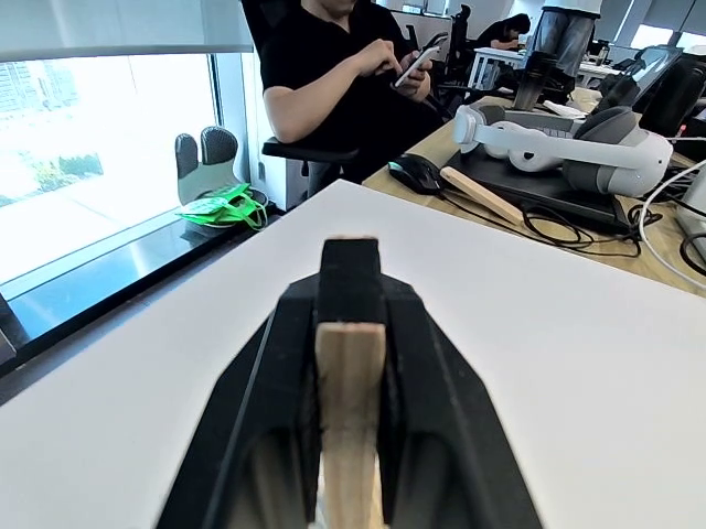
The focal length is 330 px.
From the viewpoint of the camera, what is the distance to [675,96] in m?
0.815

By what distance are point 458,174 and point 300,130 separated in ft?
1.594

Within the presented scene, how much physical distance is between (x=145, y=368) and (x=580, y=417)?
296 mm

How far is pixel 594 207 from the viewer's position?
1.549 feet

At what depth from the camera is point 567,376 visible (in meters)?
0.257

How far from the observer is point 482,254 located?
388mm

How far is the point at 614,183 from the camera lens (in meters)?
0.459

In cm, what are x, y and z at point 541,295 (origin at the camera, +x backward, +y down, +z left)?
(-33.5, 2.3, -19.0)

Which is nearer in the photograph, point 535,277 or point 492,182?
point 535,277

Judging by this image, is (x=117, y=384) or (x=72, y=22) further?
(x=72, y=22)

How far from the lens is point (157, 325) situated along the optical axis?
0.836 ft

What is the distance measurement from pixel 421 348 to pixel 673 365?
0.338m

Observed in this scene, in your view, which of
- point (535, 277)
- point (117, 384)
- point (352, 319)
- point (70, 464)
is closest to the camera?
point (352, 319)

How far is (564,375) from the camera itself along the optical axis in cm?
25.7

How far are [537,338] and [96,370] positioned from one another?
33.3 cm

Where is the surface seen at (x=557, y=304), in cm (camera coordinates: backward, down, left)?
(-32.7, 3.2, -20.2)

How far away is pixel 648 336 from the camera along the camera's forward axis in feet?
0.993

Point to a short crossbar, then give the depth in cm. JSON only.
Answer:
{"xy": [350, 431], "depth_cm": 7.2}
